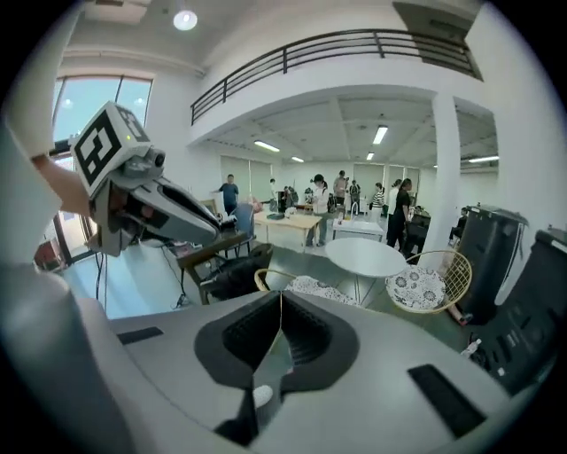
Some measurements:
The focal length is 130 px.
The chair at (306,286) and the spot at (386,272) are 448 mm apart.
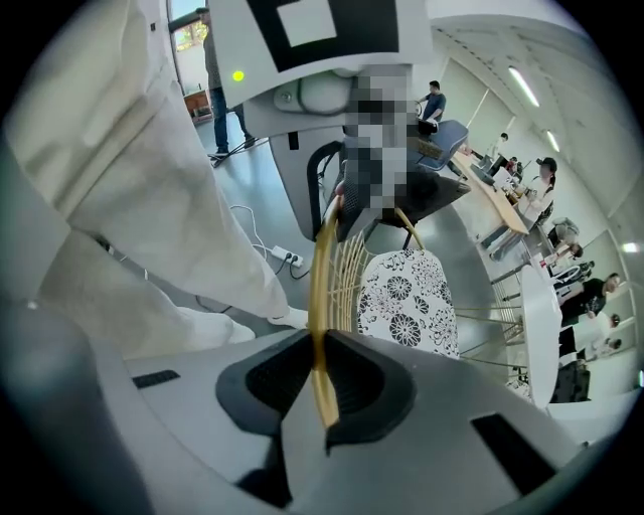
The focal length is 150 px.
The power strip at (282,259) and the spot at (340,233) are 895 mm apart.
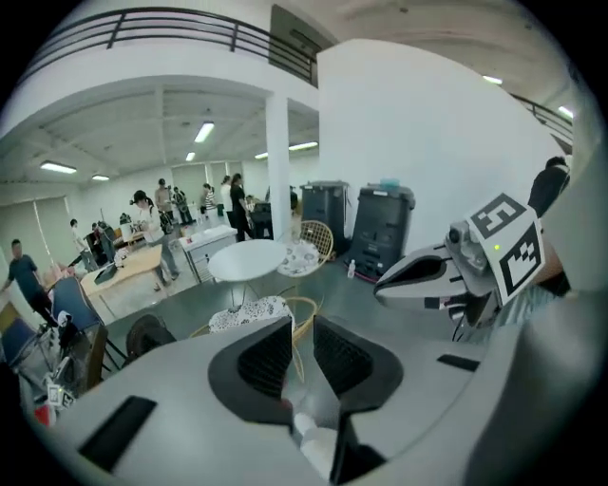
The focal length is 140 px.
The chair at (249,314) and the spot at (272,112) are 2344 mm apart.
